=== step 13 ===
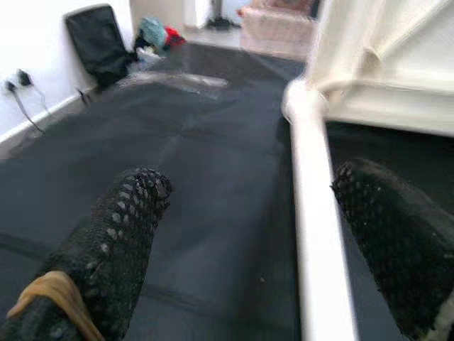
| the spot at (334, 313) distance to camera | 170 mm |
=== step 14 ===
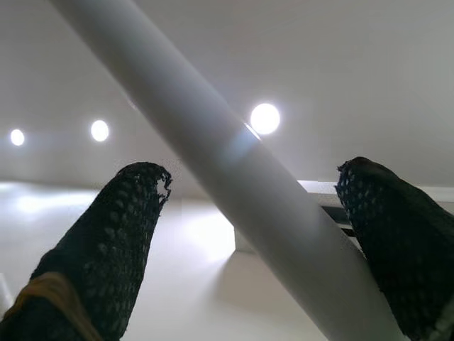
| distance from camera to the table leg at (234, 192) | 85 mm |
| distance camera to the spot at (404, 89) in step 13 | 311 mm |
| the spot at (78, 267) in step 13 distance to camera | 56 mm |
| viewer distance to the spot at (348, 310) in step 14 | 78 mm |
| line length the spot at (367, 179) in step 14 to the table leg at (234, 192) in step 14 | 38 mm |
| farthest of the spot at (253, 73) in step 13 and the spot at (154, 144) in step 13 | the spot at (253, 73) in step 13 |
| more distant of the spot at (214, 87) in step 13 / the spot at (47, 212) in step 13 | the spot at (214, 87) in step 13 |
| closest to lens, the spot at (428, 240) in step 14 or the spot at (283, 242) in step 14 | the spot at (428, 240) in step 14 |
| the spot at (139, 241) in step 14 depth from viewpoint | 70 mm |
